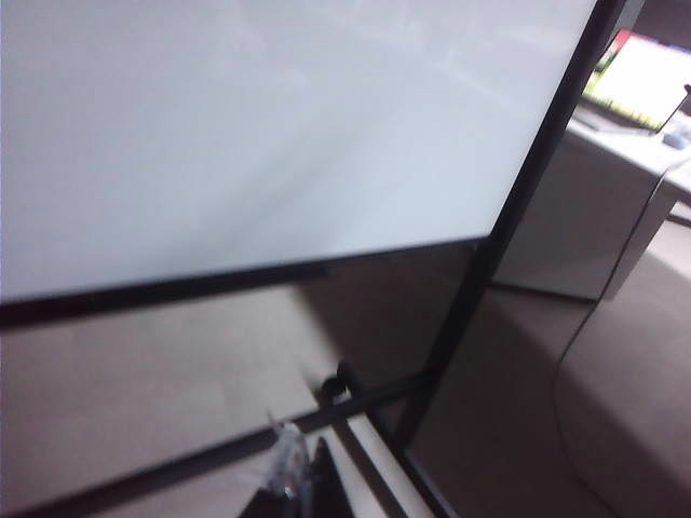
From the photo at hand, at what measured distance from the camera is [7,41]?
12.96 inches

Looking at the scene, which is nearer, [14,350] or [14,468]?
[14,468]

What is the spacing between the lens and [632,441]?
143.4cm

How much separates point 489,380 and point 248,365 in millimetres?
732

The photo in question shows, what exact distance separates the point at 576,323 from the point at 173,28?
6.097ft

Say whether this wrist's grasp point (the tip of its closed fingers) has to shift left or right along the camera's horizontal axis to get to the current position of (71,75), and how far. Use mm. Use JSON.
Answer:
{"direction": "left", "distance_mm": 198}

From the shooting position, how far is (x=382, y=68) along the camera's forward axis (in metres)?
0.50

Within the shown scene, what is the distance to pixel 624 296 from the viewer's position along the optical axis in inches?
84.52

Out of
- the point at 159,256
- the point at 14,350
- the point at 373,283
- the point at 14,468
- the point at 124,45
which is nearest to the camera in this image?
the point at 124,45

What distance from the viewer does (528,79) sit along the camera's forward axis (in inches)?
24.44

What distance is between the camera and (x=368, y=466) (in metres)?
1.18

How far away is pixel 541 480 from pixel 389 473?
401 mm

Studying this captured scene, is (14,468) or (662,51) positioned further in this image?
(662,51)

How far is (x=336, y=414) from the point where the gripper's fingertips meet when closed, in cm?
81.2

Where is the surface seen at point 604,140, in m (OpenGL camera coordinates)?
(0.592, 0.283, -1.169)

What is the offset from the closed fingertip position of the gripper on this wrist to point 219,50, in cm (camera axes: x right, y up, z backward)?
(-10.2, 21.1, -31.0)

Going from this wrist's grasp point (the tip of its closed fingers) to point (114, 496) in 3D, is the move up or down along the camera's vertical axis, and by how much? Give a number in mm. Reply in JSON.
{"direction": "down", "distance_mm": 271}

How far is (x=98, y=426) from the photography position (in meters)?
1.12

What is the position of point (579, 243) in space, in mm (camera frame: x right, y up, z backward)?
(837, 63, -1834)

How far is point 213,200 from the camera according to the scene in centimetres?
48.2

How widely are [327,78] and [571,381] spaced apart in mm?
1463

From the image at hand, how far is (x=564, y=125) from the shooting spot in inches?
27.27

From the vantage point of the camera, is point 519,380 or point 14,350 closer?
point 14,350

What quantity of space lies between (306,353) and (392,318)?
0.36 m

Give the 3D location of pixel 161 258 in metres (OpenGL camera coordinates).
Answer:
(-0.193, 0.002, -0.491)

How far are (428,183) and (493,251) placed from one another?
9.38 inches

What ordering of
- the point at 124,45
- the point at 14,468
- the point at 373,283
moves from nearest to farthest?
1. the point at 124,45
2. the point at 14,468
3. the point at 373,283
